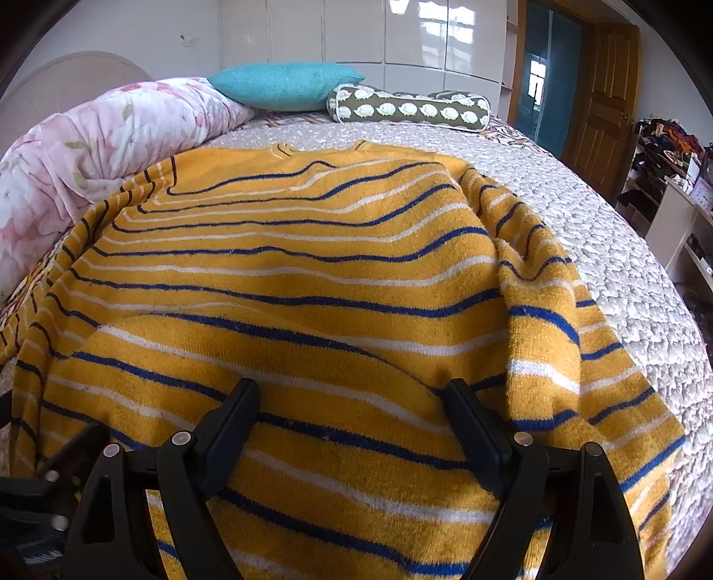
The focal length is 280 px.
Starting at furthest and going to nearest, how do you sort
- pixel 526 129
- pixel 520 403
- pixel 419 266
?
pixel 526 129 → pixel 419 266 → pixel 520 403

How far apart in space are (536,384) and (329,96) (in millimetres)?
746

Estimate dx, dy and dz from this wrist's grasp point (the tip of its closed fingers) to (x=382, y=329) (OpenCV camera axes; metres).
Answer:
(0.014, -0.026, 0.004)

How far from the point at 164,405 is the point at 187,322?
4.4 cm

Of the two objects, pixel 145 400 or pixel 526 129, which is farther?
pixel 526 129

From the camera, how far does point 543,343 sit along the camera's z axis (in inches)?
3.01

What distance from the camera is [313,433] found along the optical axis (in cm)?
10.0

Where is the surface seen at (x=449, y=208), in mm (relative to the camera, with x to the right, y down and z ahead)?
(60, -60, 153)

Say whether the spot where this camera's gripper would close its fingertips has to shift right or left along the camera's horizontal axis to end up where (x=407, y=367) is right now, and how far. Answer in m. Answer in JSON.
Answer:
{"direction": "right", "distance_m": 0.024}

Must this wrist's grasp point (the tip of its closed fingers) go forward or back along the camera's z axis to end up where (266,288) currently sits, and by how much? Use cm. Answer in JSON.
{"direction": "forward", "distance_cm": 2.8}

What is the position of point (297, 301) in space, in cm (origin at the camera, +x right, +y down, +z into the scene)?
(-3.0, -0.3, 14.8)

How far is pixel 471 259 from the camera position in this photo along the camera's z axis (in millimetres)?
130

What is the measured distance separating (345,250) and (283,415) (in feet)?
0.378

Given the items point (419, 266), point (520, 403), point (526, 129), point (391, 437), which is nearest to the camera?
point (520, 403)

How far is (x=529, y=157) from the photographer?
1.433 ft

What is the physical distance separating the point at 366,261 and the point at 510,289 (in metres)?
0.093

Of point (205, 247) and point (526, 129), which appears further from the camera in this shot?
point (526, 129)

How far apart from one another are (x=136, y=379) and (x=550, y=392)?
0.615ft

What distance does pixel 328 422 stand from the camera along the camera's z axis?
10.1cm

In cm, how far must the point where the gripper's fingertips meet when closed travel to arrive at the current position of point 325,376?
2.5

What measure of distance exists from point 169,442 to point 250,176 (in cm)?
27.8

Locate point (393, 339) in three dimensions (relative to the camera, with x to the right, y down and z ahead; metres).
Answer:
(0.020, 0.016, 0.130)

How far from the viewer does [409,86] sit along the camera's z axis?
1.479m

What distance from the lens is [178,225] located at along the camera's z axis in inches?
8.68

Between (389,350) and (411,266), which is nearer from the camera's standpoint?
(389,350)

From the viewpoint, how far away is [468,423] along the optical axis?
8.1 centimetres

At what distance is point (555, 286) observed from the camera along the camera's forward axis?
0.298 ft
